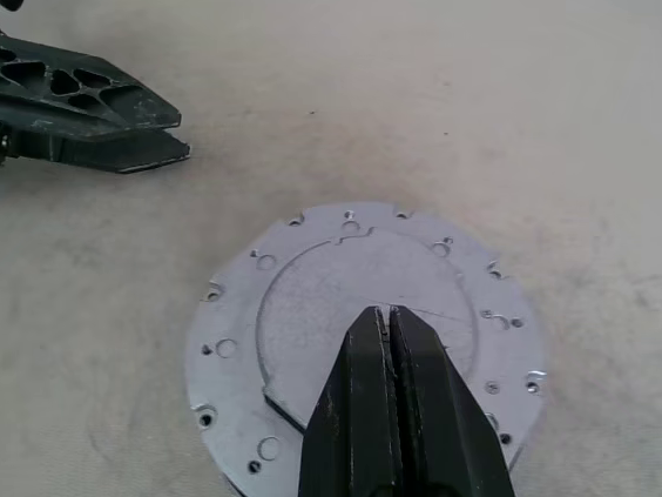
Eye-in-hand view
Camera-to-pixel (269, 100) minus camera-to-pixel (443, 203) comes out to 3.7 centimeters.
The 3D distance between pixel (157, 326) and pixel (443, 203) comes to 11.1 centimeters.
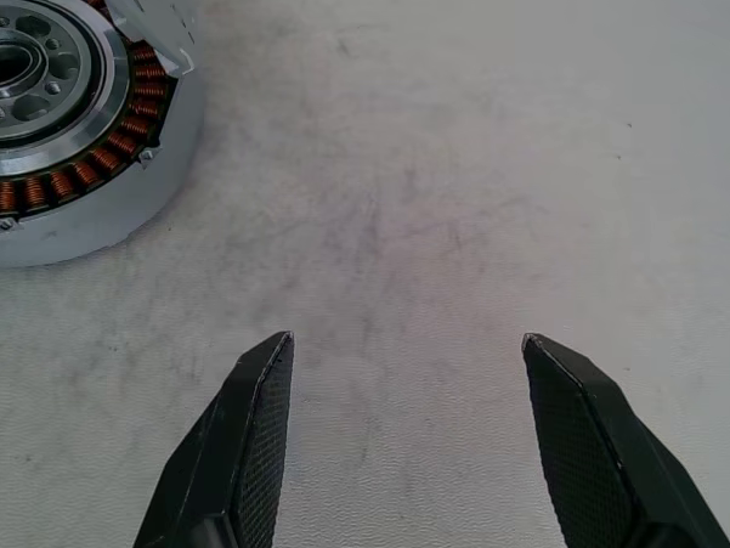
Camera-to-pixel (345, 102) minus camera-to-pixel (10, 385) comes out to 5.7 centimeters.
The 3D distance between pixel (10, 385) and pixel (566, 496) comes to 15.5 centimeters.
